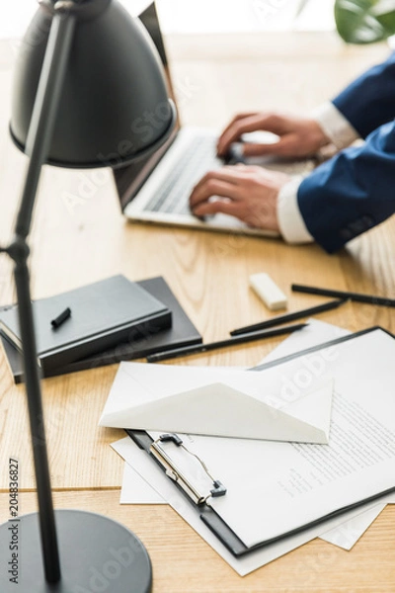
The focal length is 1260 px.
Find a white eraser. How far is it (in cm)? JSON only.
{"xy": [268, 291], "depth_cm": 139.1}
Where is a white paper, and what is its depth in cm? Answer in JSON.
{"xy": [218, 402], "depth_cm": 120.6}
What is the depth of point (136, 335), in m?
1.314
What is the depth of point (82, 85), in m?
1.010
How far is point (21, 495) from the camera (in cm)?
114.4
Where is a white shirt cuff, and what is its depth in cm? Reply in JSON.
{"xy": [291, 213], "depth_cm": 148.8}
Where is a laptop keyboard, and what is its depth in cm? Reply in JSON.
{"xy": [185, 177], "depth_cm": 162.0}
